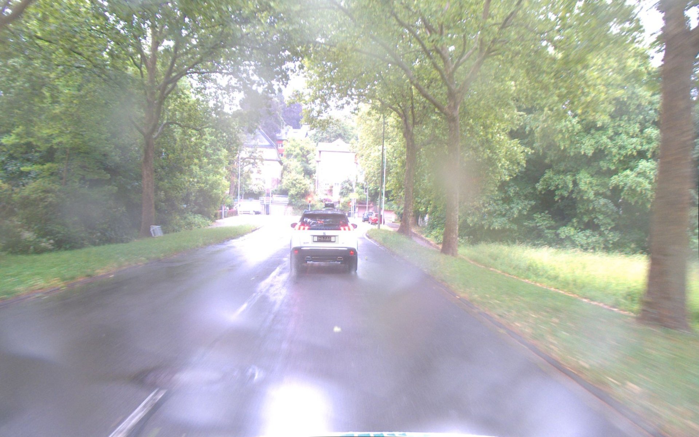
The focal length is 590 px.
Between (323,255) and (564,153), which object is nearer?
(323,255)

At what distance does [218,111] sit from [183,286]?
26.0 m

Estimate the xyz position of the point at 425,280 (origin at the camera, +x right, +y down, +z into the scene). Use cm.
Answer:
(163, 144, 1359)

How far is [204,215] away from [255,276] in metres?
40.0

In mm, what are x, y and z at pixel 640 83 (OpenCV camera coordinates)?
(21579, -9485, 44393)

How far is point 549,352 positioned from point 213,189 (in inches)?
1860

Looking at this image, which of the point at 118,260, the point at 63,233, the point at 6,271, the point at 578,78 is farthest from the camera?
the point at 63,233

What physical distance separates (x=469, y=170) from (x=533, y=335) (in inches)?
1334

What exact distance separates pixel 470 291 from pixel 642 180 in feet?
107

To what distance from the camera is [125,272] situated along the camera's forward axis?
13958mm

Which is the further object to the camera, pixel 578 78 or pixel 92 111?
pixel 92 111

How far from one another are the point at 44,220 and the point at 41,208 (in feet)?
1.99

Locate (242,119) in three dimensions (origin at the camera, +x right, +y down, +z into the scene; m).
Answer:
(-7.34, -5.91, 38.34)

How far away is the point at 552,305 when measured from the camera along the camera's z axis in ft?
30.2

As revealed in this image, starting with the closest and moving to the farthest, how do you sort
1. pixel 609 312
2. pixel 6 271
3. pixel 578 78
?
pixel 609 312
pixel 6 271
pixel 578 78

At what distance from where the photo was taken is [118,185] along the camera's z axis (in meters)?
36.7

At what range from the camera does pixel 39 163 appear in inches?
1531

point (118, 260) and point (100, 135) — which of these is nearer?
point (118, 260)

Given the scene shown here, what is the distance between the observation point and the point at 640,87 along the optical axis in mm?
44137

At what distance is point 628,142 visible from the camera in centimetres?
4095

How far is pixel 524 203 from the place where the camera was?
1807 inches

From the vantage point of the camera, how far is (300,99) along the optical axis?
39637 mm

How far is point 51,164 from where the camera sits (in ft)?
107
